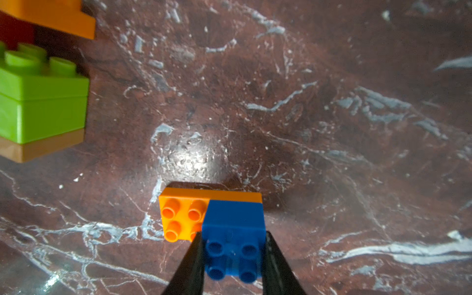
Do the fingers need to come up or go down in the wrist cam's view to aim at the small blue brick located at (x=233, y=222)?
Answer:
up
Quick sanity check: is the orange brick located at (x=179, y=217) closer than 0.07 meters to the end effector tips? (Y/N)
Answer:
Y
